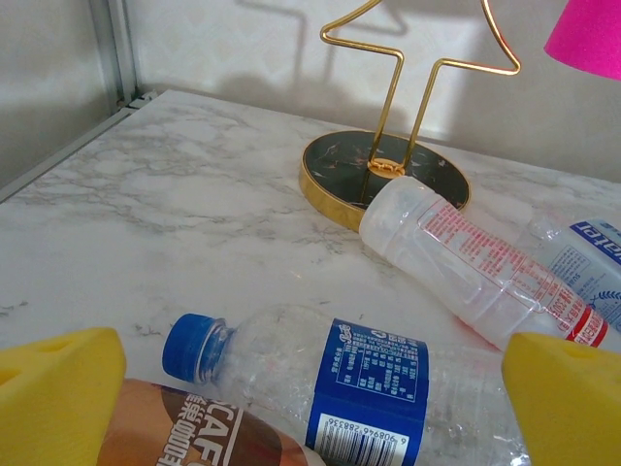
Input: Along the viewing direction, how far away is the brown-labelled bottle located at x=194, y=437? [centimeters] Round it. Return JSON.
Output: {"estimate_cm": 12}
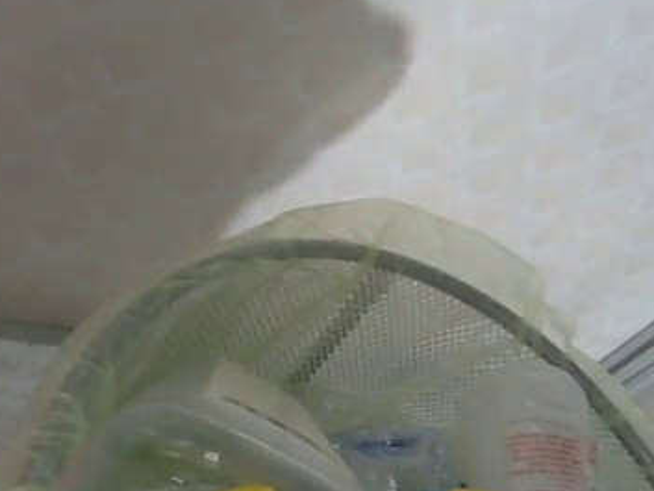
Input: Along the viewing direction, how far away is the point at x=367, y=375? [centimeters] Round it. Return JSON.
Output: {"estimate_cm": 34}
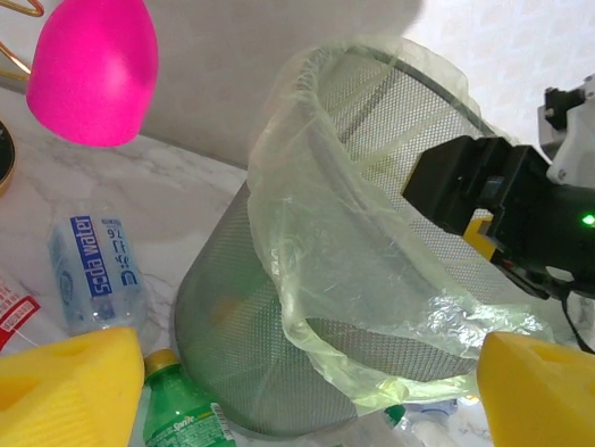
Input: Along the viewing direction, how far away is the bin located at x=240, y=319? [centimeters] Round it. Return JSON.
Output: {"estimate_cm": 32}
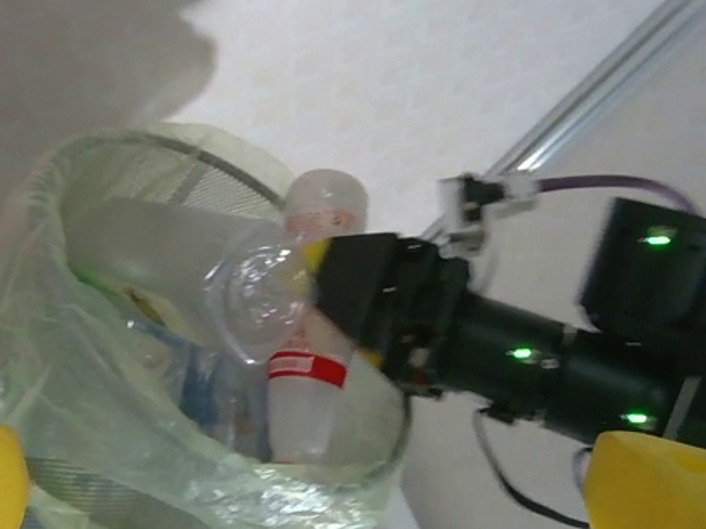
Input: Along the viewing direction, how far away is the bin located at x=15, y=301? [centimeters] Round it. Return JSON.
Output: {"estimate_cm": 26}
